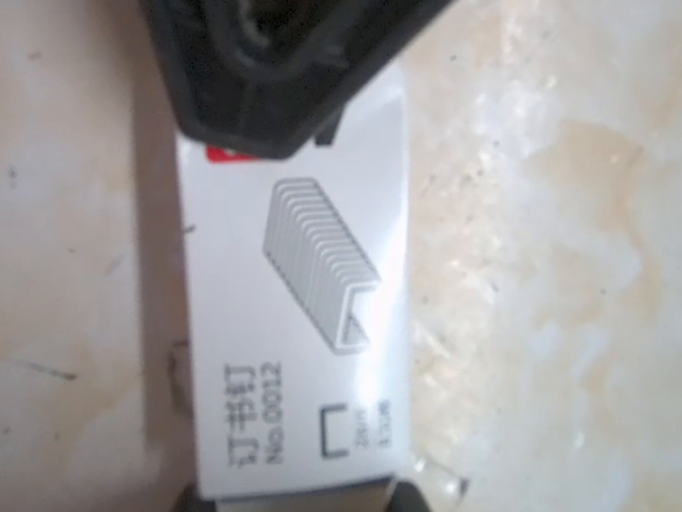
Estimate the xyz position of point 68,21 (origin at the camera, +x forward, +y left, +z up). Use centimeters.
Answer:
(8.1, 3.9, 3.1)

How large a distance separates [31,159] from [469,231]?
0.068 metres

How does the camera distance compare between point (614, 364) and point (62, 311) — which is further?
point (614, 364)

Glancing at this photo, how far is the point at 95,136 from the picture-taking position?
0.280 feet

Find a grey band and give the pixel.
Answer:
(290, 500)

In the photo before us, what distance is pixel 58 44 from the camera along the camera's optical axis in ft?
0.267

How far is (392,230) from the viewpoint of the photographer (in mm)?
81

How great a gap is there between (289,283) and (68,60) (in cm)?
4.4

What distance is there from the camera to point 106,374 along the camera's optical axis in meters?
0.094

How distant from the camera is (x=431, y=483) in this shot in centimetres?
11.1

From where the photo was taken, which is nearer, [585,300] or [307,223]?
[307,223]

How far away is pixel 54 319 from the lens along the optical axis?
9.0 centimetres

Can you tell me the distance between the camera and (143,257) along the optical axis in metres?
0.091

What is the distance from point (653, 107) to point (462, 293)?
0.043m

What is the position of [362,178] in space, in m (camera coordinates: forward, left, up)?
(0.078, -0.002, 0.010)

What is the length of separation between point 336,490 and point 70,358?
4.3 centimetres

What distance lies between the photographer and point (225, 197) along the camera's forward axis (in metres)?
0.076
